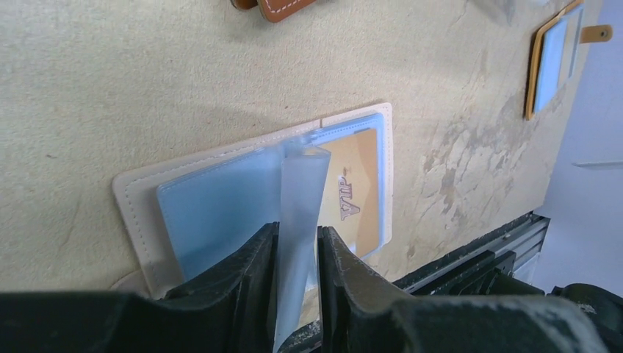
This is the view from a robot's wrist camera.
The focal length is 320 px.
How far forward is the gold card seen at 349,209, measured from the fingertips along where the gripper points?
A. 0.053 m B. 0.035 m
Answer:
B. 0.035 m
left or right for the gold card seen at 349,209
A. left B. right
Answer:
B. right
